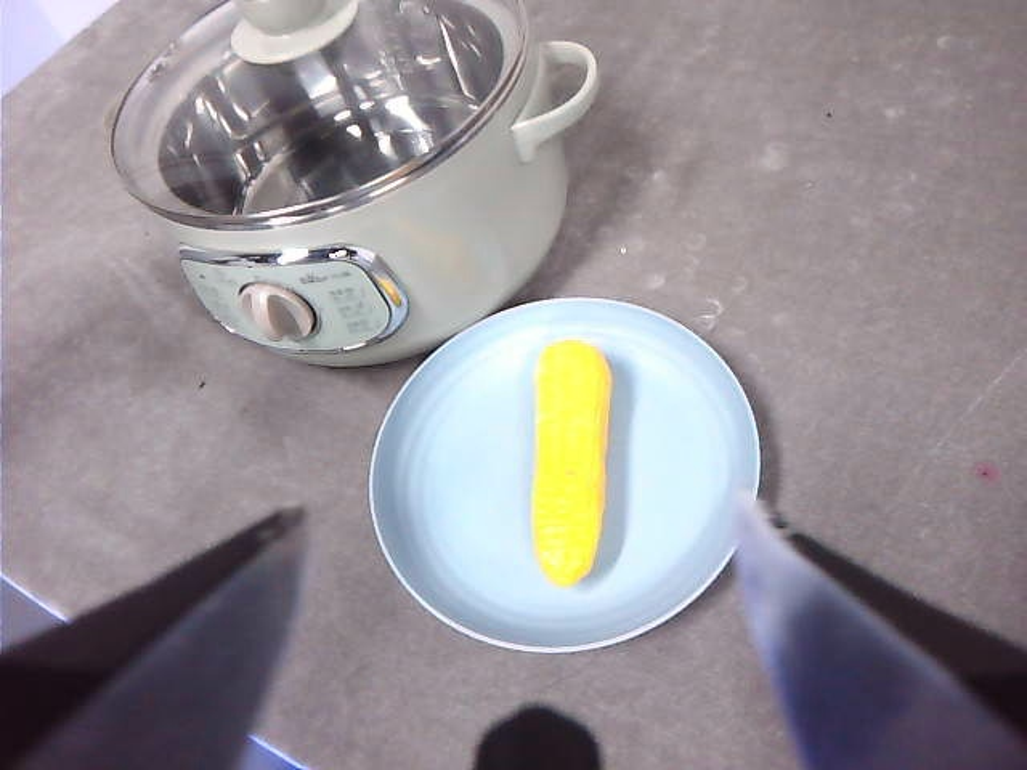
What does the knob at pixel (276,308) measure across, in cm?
3.6

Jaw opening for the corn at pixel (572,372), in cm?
3.4

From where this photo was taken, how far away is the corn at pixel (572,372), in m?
0.375

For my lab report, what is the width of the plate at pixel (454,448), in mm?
197

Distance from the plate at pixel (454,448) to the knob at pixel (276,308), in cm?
12.0

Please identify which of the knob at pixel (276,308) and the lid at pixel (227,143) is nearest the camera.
knob

